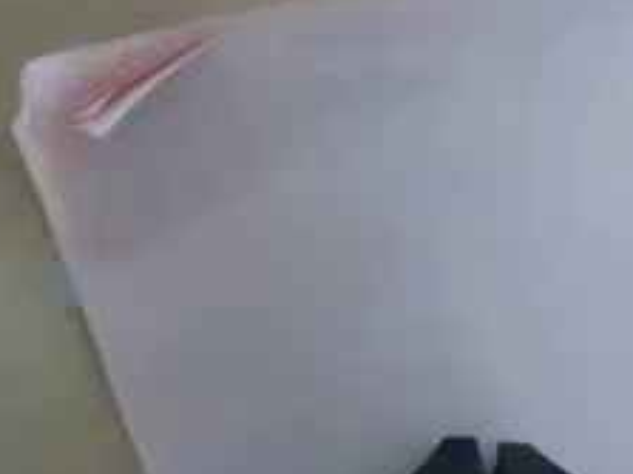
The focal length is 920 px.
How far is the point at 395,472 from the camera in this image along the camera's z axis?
0.316 feet

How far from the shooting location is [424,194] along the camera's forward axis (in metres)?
0.10

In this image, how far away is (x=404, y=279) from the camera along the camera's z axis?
0.325 ft

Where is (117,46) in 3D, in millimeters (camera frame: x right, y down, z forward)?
(-19, -18, 92)

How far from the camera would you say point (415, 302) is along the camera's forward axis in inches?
3.90

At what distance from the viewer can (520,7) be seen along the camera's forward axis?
0.10 metres

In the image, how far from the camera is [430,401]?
0.10m

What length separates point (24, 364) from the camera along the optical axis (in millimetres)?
85

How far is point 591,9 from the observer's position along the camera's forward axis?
10.6cm

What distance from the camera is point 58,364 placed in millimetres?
85
